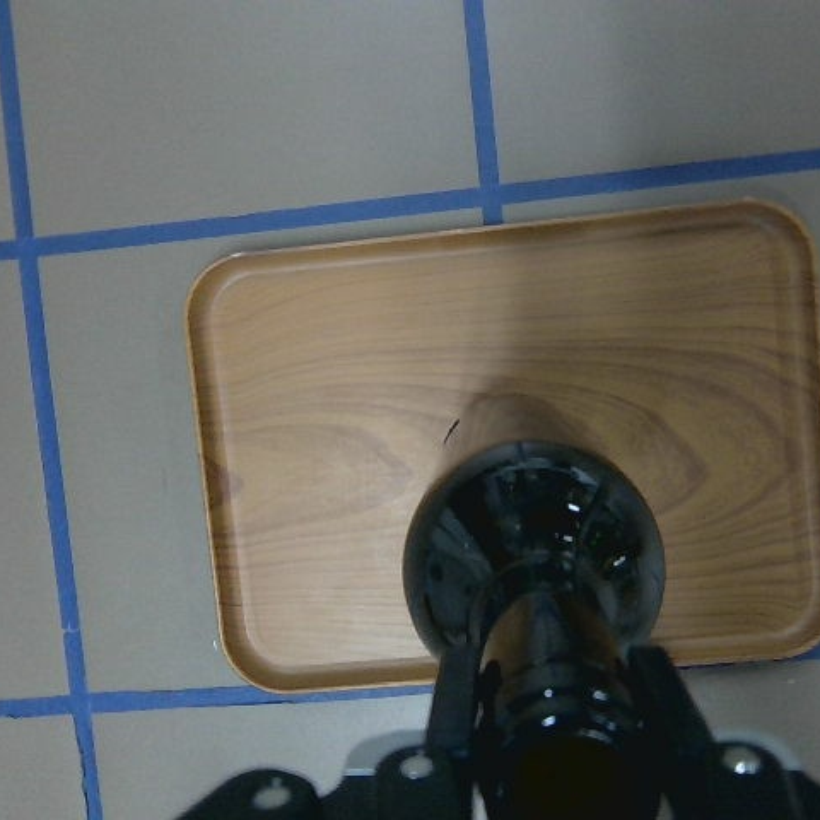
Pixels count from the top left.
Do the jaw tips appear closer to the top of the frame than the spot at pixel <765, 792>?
yes

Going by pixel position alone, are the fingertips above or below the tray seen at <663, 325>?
below

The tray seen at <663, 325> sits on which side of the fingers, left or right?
right

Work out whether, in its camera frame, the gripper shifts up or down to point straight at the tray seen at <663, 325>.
up

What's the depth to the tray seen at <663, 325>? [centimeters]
39.0

